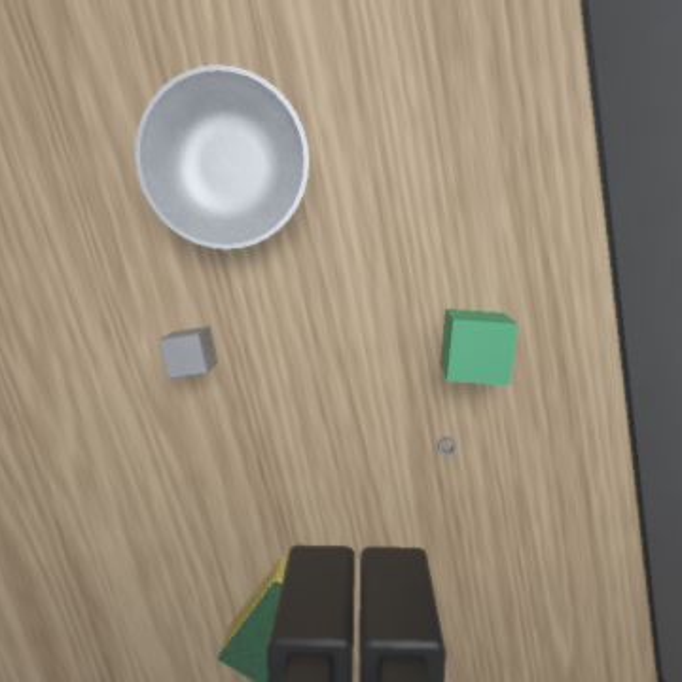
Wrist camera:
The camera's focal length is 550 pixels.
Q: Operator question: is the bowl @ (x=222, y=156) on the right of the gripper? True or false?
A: false
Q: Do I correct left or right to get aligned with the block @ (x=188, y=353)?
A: left
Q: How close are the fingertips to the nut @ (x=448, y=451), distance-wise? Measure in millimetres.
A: roughly 338 millimetres
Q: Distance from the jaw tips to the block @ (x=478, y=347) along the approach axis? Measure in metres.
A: roughly 0.271 metres
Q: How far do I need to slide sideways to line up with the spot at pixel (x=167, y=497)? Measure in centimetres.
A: left 15.6 centimetres
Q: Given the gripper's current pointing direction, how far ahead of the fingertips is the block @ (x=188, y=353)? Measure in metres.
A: roughly 0.289 metres
